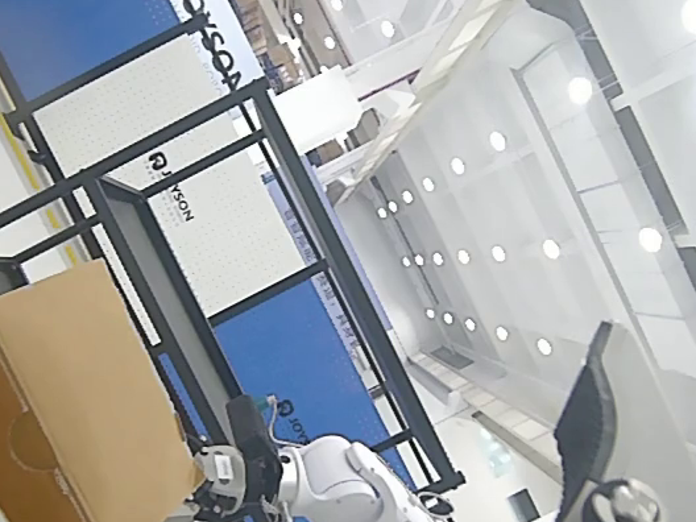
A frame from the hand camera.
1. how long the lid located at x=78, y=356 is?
About 0.223 m
